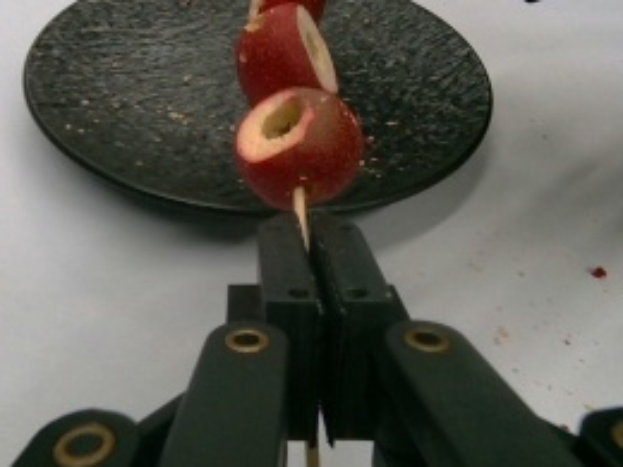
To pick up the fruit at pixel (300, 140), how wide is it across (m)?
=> 0.028 metres
